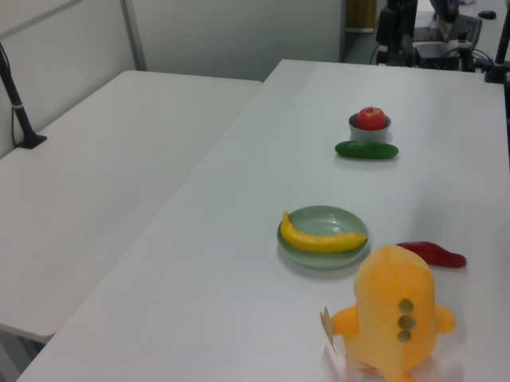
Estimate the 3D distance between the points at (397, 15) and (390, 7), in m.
0.020
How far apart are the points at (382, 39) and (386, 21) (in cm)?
3.2
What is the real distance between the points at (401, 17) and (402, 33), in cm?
7.9
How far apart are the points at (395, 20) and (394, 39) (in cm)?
9.5
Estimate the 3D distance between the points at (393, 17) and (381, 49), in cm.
6.6
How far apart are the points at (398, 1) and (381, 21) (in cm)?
5.0
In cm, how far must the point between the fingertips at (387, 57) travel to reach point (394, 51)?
4.4
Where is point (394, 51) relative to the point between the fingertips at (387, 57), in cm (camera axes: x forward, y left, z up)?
3.0, -2.4, 2.2
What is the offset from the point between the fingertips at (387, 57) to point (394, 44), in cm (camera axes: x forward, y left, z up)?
2.3, -2.2, 3.5
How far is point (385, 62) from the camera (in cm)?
97.0
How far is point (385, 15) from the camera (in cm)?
91.3
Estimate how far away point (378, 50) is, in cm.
96.6
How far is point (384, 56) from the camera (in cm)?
95.8
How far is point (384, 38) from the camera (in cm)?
92.9
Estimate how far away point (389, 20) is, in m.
0.912
